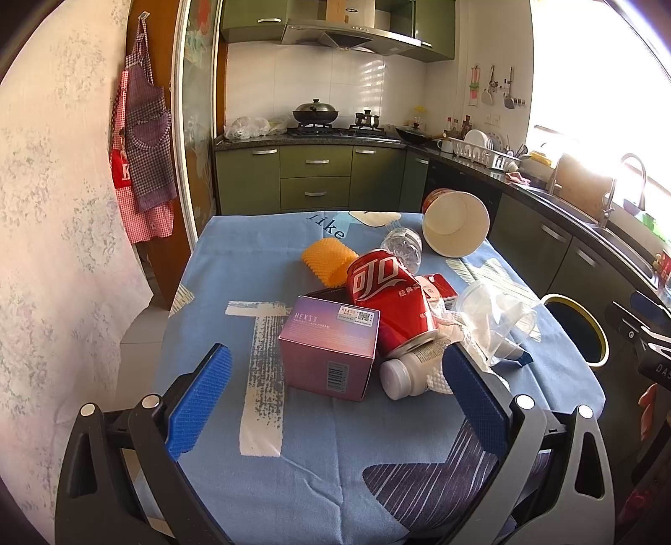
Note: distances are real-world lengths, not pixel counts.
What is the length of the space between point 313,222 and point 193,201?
0.801m

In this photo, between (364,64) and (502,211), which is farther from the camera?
(364,64)

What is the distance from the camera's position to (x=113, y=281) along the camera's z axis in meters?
0.718

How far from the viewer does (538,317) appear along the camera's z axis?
331 millimetres

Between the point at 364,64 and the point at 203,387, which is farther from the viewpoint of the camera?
the point at 364,64

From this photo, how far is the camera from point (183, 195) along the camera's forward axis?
854 millimetres

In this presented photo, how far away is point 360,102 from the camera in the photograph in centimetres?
175.9

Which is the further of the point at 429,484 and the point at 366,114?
the point at 366,114

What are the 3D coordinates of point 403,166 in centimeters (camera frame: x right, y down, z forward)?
(49.3, -77.4, 164.9)

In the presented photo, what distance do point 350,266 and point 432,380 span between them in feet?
0.480

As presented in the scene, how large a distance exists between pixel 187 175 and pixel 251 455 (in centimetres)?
107.6

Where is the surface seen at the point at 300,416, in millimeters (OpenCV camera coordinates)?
(-30, 130, 215)

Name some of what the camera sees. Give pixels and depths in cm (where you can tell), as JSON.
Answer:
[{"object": "small white bottle", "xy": [403, 377], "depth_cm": 21.1}, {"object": "yellow foam net", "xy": [329, 260]}, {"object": "purple box", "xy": [327, 348], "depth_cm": 19.1}, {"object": "red can", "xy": [390, 294], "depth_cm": 25.8}, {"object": "blue tablecloth", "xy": [319, 461], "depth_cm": 17.8}]

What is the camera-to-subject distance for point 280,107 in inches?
64.77

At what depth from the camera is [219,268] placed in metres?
0.394

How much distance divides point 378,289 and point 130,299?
105.2cm

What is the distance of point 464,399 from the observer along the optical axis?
8.4 centimetres

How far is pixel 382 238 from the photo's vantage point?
0.507m
